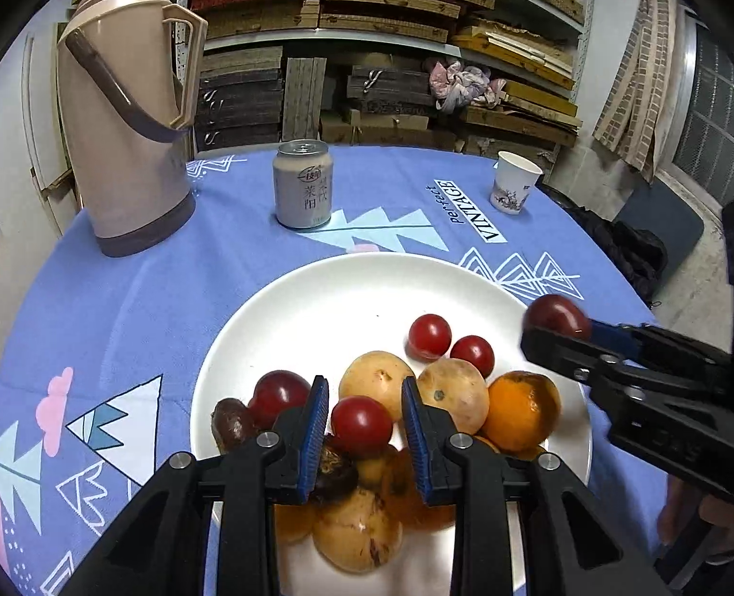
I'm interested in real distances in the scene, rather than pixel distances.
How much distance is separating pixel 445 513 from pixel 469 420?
47 millimetres

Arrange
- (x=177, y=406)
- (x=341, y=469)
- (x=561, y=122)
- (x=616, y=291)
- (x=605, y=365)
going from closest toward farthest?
(x=605, y=365) < (x=341, y=469) < (x=177, y=406) < (x=616, y=291) < (x=561, y=122)

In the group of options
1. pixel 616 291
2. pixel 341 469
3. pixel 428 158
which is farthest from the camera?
pixel 428 158

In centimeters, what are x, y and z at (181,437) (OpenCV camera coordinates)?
(-12.4, 9.2, 15.3)

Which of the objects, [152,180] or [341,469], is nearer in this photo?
[341,469]

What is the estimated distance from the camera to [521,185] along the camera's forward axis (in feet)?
1.223

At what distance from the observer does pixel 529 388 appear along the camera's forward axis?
0.426 feet

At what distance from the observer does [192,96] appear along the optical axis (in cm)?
23.7

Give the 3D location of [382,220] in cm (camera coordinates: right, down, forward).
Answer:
(1.9, -9.4, 35.1)

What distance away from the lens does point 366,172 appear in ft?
1.459

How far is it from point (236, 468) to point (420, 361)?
16.4cm

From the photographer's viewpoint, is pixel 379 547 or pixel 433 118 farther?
pixel 433 118

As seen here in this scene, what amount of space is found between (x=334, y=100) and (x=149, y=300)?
1.475 m

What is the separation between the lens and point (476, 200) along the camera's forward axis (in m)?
0.423

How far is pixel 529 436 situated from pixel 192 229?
38.6 centimetres

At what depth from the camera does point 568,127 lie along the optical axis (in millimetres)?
1106

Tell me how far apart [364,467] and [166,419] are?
0.144 meters

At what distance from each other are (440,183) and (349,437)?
43.0cm

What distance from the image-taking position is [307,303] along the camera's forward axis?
8.59 inches

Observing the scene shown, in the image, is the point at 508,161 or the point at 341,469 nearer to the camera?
the point at 341,469

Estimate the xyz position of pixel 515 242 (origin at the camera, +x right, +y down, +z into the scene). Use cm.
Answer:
(19.7, -7.5, 35.4)

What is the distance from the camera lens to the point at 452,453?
73 millimetres

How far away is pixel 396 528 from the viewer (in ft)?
0.347
